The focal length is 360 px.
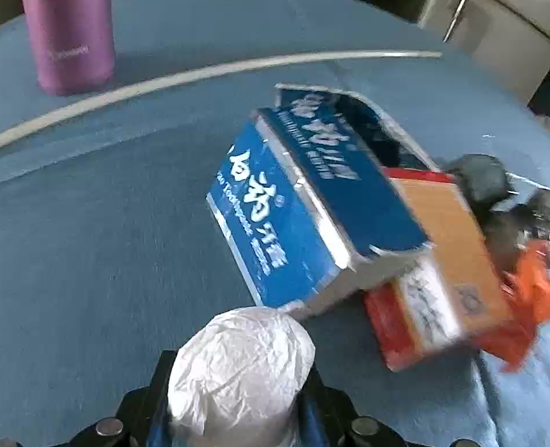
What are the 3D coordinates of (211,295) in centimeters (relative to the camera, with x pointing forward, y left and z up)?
(14.0, 2.6, -2.9)

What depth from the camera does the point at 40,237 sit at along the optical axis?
13.7 centimetres

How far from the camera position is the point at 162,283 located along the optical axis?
13.9 cm

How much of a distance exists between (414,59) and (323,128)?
32.5 centimetres

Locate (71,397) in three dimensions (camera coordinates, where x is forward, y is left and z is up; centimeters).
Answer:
(10.1, 7.3, -6.2)

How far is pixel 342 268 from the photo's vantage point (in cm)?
11.0

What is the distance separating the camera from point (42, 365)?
105 mm

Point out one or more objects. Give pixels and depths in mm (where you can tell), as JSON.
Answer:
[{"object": "dark crumpled bag", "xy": [497, 190], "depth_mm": 163}, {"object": "long thin white rod", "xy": [174, 82], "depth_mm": 230}, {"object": "torn blue carton", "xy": [308, 197], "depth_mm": 121}, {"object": "orange wrapper", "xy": [533, 295]}, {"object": "crumpled white wad", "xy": [241, 382], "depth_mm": 78}, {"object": "orange-and-red box", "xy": [440, 277], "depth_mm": 117}]

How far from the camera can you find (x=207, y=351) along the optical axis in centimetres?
8.4

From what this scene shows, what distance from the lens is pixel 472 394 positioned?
138mm

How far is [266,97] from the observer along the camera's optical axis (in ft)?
0.781

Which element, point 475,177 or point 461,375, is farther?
point 475,177

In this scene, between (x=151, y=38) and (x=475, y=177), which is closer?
(x=475, y=177)

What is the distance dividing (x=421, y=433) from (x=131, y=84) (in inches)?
10.41

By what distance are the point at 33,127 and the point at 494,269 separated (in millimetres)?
256

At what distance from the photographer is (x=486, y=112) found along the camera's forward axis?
34.6 cm

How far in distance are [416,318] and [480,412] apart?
0.070 metres

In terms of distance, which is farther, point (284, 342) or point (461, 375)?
point (461, 375)
